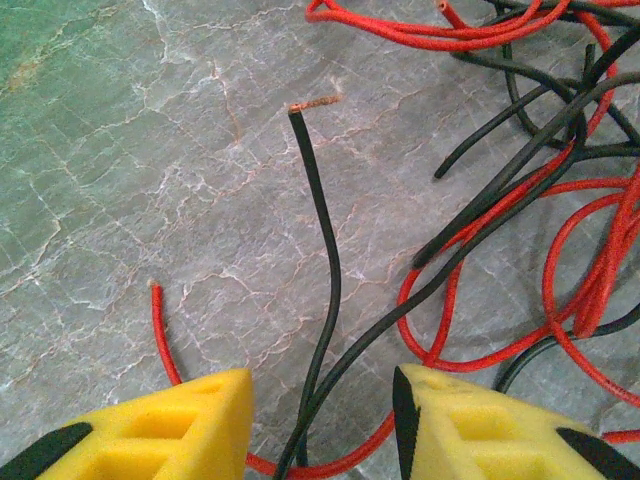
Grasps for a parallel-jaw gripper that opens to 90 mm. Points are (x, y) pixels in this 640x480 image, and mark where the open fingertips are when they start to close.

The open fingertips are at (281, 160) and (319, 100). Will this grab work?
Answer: No

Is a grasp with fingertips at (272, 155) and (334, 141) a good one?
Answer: Yes

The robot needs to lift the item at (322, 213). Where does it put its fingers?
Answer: [[275, 162], [335, 141]]

